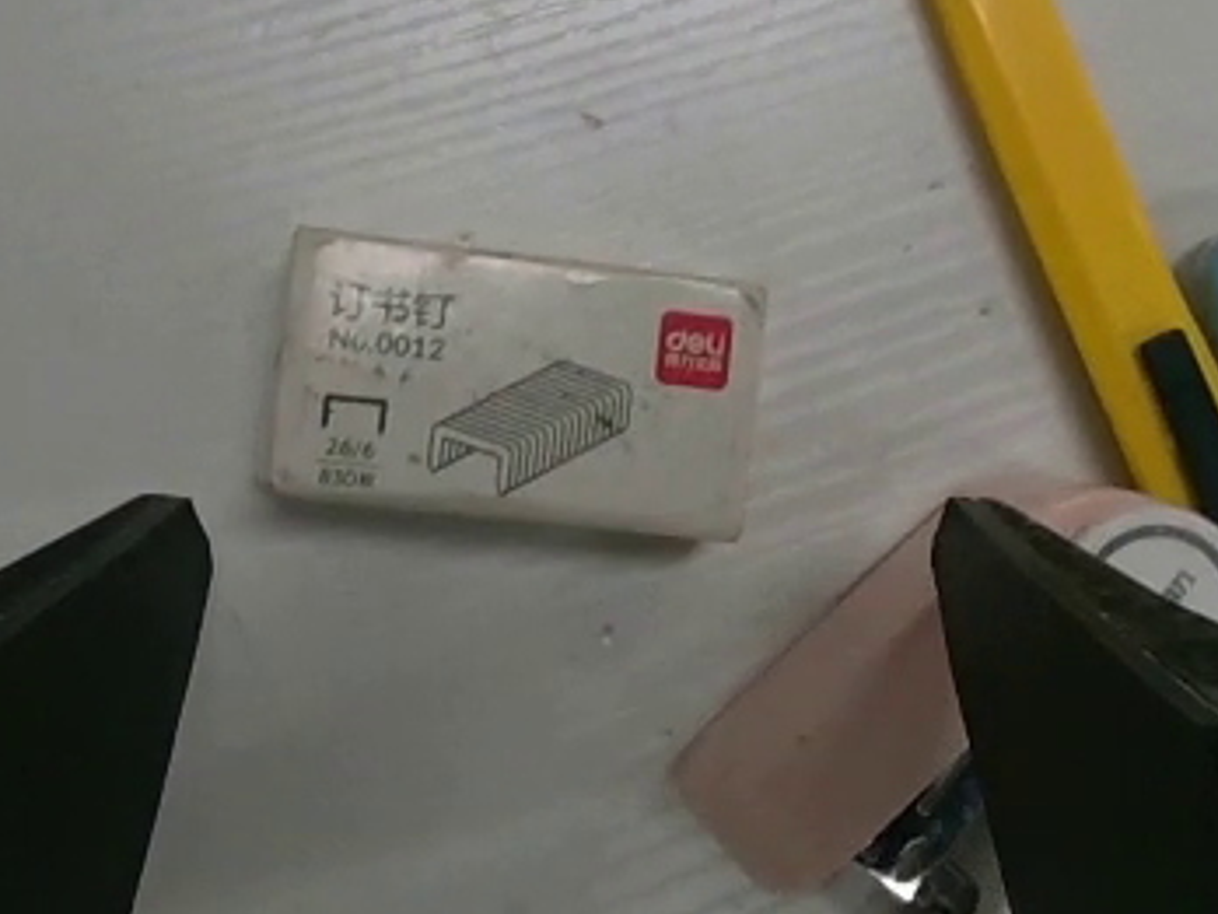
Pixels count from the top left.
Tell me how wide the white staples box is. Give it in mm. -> The width across the white staples box works out to 29 millimeters.
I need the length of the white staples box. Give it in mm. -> The physical length of the white staples box comes to roughly 53 millimeters.
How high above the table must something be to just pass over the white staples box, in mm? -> Measured up from the table, the highest point of the white staples box is at 16 millimeters.
